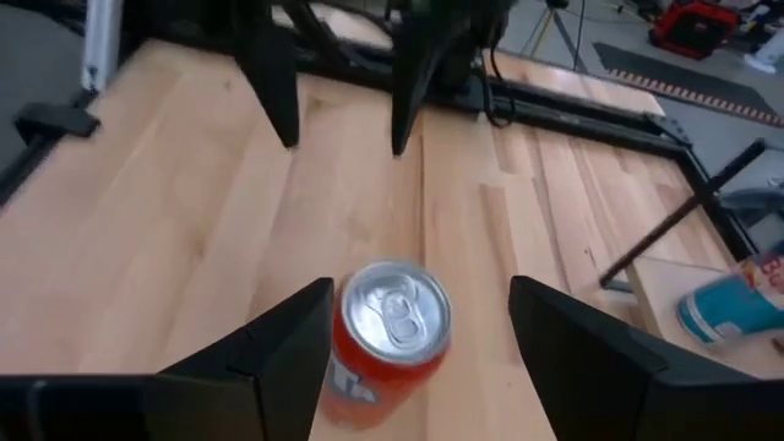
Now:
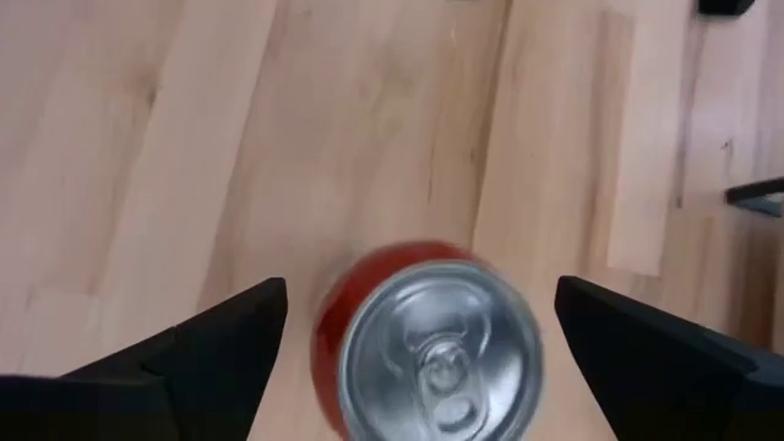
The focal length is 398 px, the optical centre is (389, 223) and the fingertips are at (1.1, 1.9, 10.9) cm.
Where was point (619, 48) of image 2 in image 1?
[497, 203]
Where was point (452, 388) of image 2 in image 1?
[402, 316]
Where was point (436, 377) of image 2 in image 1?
[392, 310]
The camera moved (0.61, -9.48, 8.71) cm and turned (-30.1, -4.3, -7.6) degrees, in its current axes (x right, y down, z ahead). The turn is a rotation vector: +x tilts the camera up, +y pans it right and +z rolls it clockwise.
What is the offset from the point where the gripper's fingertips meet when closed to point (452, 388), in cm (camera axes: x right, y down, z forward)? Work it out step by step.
Match in image 1: (402, 316)
Lens distortion: small
Corrected for the turn = (402, 316) rotated by (30.1, 4.3, 7.6) degrees = (435, 105)
Disparity in y = 105 - 388 = -283 px
Pixels from centre = 105 - 223 = -118 px
Depth = (focal length * move down - pixels from centre * move ahead) / disparity = (398 * (-9.48) - (-118) * 8.71) / (-283) = (-3773.04 - (-1027.78)) / (-283) = -2745.26 / (-283) = 9.7 cm
Right of the camera = (x - centre x) * depth / focal length = (452 - 389) * 9.7 / 398 = 1.5 cm
Down from the camera = (y - centre y) * depth / focal length = (388 - 223) * 9.7 / 398 = 4.0 cm
From the fingertips = (right, down, depth) - fingertips = (1.5, 4.0, 9.7) - (1.1, 1.9, 10.9) = (0.4, 2.1, -1.2) cm
Would closing now pinch that exact spot? maybe
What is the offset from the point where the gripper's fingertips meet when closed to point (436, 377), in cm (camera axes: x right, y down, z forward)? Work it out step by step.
Match in image 1: (392, 310)
Lens distortion: small
Corrected for the turn = (392, 310) rotated by (30.1, 4.3, 7.6) degrees = (426, 98)
Disparity in y = 98 - 377 = -279 px
Pixels from centre = 98 - 223 = -125 px
Depth = (focal length * move down - pixels from centre * move ahead) / disparity = (398 * (-9.48) - (-125) * 8.71) / (-279) = (-3773.04 - (-1088.75)) / (-279) = -2684.29 / (-279) = 9.6 cm
Right of the camera = (x - centre x) * depth / focal length = (436 - 389) * 9.6 / 398 = 1.1 cm
Down from the camera = (y - centre y) * depth / focal length = (377 - 223) * 9.6 / 398 = 3.7 cm
From the fingertips = (right, down, depth) - fingertips = (1.1, 3.7, 9.6) - (1.1, 1.9, 10.9) = (0.0, 1.8, -1.3) cm
Would closing now pinch that exact spot? maybe
